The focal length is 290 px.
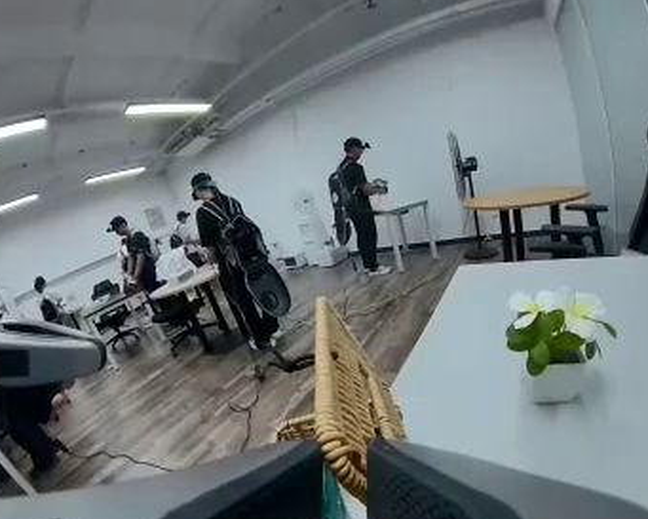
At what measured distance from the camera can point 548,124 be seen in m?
2.629

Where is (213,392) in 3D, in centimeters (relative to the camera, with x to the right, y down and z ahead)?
(-84.9, 98.6, 196.7)

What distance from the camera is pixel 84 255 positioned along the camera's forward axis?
4.755 metres

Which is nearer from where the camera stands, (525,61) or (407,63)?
(525,61)

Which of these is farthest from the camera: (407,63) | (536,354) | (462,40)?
(407,63)

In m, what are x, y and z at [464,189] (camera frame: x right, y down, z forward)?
(1.537, -0.808, 2.974)

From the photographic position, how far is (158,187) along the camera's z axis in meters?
6.047

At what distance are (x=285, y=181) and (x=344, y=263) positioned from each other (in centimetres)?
172.0

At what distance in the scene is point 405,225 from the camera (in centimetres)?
406.3

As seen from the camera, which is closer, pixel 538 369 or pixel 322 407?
pixel 322 407

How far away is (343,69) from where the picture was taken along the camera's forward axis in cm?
377.8

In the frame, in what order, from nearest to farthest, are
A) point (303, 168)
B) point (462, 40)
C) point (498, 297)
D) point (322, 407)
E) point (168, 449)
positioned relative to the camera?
point (322, 407) < point (498, 297) < point (168, 449) < point (462, 40) < point (303, 168)

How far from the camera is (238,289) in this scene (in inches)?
91.81

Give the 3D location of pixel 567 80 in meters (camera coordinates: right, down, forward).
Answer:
(2.609, -2.076, 2.350)

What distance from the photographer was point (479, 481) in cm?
5.5

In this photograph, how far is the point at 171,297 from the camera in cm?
284.7

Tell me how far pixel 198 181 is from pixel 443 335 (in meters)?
2.284

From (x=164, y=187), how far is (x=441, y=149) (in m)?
5.771

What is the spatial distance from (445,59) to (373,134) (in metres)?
1.348

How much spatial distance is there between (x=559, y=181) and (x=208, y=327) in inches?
178.12

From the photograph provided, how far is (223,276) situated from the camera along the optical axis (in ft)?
7.586

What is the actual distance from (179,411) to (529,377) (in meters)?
2.233

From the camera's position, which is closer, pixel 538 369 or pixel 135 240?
pixel 538 369
